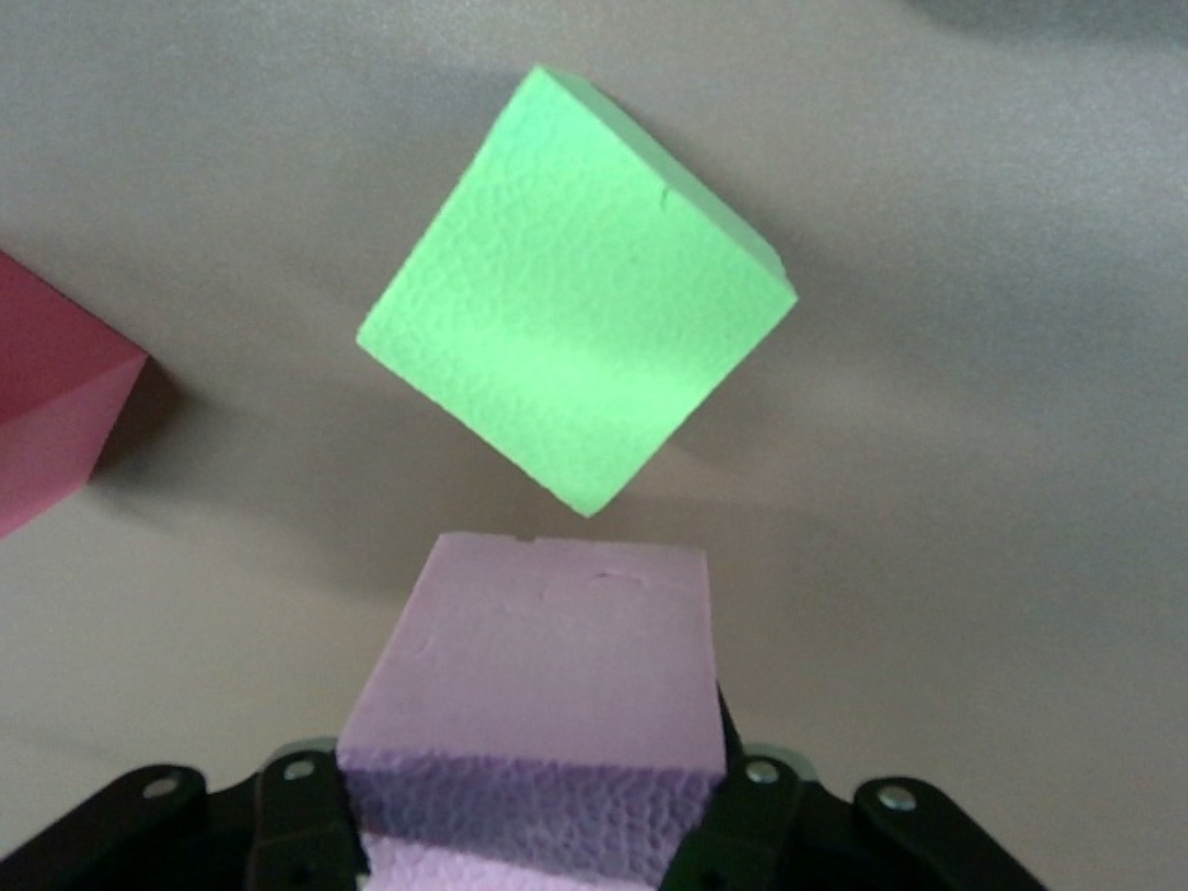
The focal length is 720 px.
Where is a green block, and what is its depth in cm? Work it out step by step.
Pixel: (578, 307)
Endpoints: (450, 197), (710, 395)
Apparent size = √((710 - 450)² + (395 - 197)²) = 327 px
Actual size ≈ 5.8 cm
Distance = focal length × actual size / apparent size = 720 × 5.8 / 327 = 12.8 cm
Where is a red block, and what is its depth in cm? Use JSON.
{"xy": [56, 411], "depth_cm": 18.4}
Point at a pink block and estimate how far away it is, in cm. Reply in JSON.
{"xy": [541, 671], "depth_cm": 12.6}
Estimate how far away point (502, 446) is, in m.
0.144
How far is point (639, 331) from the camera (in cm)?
13.1
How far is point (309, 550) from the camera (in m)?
0.235
